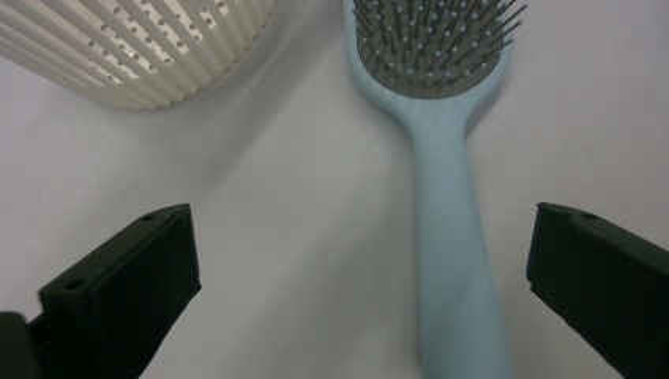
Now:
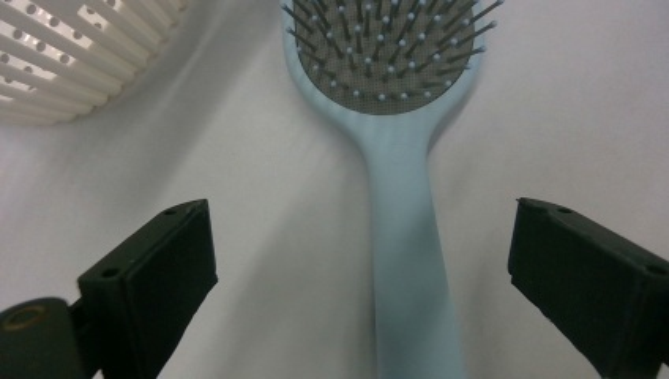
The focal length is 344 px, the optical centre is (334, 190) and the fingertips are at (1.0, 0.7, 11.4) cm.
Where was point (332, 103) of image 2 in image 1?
[384, 89]
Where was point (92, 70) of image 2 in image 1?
[189, 64]
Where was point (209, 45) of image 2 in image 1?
[281, 54]
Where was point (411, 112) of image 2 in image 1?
[451, 98]
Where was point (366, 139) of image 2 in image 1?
[413, 123]
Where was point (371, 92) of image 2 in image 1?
[418, 78]
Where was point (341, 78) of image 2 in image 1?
[394, 65]
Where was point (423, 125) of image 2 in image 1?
[462, 111]
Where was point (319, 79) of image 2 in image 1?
[375, 68]
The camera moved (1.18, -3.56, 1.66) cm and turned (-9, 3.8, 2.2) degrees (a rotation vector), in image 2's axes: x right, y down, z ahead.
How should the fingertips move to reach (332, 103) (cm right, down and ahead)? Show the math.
Match in image 1: (384, 89)
Lens distortion: small
Corrected for the turn = (384, 89) rotated by (9, -3.8, -2.2) degrees = (358, 26)
Shift in y = 26 − 103 = -77 px
Pixels from centre = 26 − 190 = -164 px
Depth = (focal length × move down − pixels from centre × move ahead) / shift = (344 × (-3.56) − (-164) × 1.66) / (-77) = (-1224.64 − (-272.24)) / (-77) = -952.4 / (-77) = 12.4 cm
Right of the camera = (x − centre x) × depth / focal length = (332 − 334) × 12.4 / 344 = -0.1 cm
Down from the camera = (y − centre y) × depth / focal length = (103 − 190) × 12.4 / 344 = -3.1 cm
Offset = (right, down, depth) − fingertips = (-0.1, -3.1, 12.4) − (1.0, 0.7, 11.4) = (-1.1, -3.8, 1.0) cm
If I closed now, would that point be between the fingertips? no
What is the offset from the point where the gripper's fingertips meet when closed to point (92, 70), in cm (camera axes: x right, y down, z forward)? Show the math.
Match in image 1: (189, 64)
Lens distortion: small
Corrected for the turn = (189, 64) rotated by (9, -3.8, -2.2) degrees = (143, 0)
Shift in y = 0 − 70 = -70 px
Pixels from centre = 0 − 190 = -190 px
Depth = (focal length × move down − pixels from centre × move ahead) / shift = (344 × (-3.56) − (-190) × 1.66) / (-70) = (-1224.64 − (-315.4)) / (-70) = -909.24 / (-70) = 13.0 cm
Right of the camera = (x − centre x) × depth / focal length = (92 − 334) × 13.0 / 344 = -9.1 cm
Down from the camera = (y − centre y) × depth / focal length = (70 − 190) × 13.0 / 344 = -4.5 cm
Offset = (right, down, depth) − fingertips = (-9.1, -4.5, 13.0) − (1.0, 0.7, 11.4) = (-10.1, -5.2, 1.6) cm
If I closed now, would that point be between the fingertips? no
